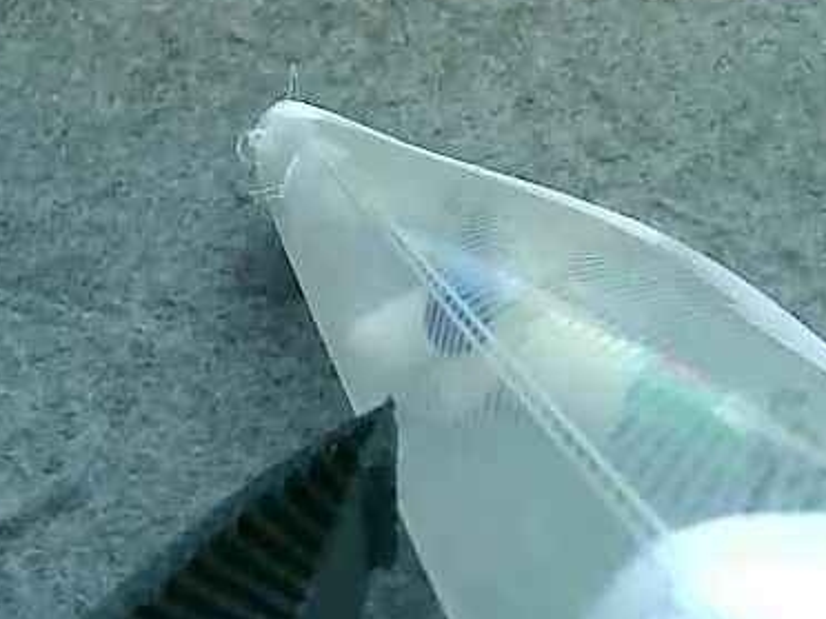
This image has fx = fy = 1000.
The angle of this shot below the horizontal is 76°.
